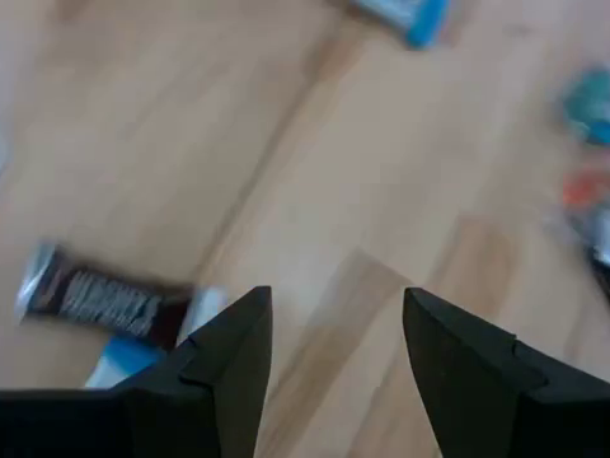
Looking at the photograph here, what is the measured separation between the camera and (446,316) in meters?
0.086

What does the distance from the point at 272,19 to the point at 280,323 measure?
15.1cm

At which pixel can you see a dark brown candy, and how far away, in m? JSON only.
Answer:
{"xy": [101, 299], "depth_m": 0.160}

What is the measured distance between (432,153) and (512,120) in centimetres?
5.7

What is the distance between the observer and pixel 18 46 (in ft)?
0.585

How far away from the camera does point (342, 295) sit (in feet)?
0.633

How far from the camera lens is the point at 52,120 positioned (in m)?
0.176

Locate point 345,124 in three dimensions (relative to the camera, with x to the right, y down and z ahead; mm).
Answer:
(20, -53, 208)

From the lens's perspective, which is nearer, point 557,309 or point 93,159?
point 93,159

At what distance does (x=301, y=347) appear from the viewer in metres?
0.184

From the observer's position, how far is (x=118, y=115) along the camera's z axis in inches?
7.22

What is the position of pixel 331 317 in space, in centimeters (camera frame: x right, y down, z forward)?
(1.2, 4.1, 19.0)

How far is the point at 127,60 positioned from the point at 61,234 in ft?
0.277

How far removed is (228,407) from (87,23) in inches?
7.67

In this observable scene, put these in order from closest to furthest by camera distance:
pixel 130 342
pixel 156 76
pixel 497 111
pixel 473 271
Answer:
pixel 130 342
pixel 156 76
pixel 473 271
pixel 497 111

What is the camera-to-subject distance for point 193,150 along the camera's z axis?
18.8 centimetres

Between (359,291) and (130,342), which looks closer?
(130,342)

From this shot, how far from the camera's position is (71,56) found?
18.3 cm
